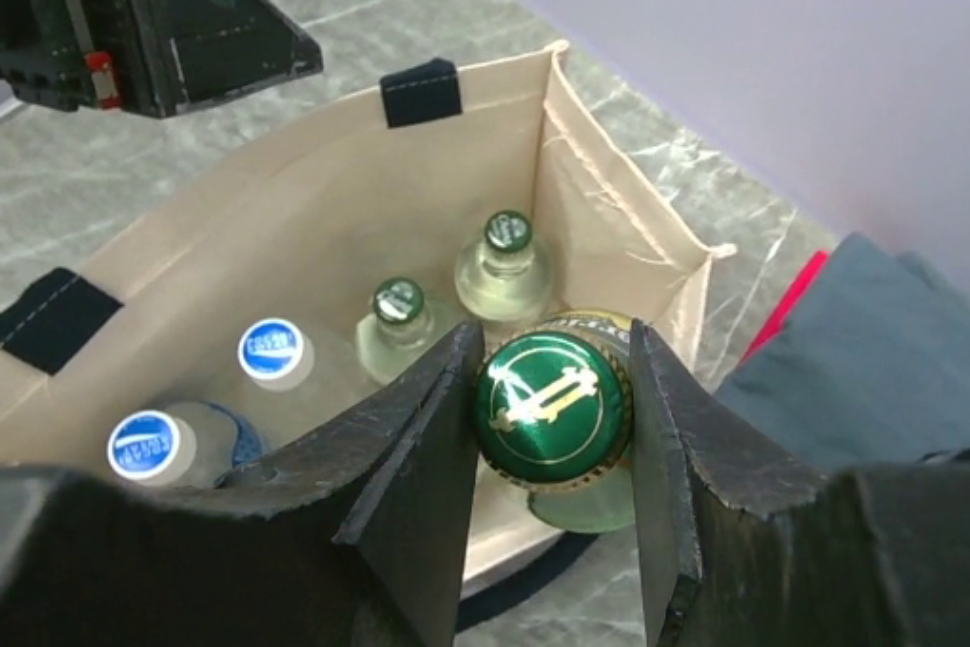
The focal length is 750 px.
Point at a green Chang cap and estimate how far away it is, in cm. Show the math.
Position in the image: (400, 297)
Edge pixels: (373, 301), (423, 301)
Size in pixels = 423 - 373 = 50 px
Real size ~ 2.6 cm
Distance from the camera = focal length * real size / size in pixels = 750 * 2.6 / 50 = 39.0 cm
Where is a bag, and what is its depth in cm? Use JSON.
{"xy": [366, 193], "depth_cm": 40.7}
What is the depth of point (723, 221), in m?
0.646
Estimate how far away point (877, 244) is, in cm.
63.3
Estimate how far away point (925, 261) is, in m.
0.604
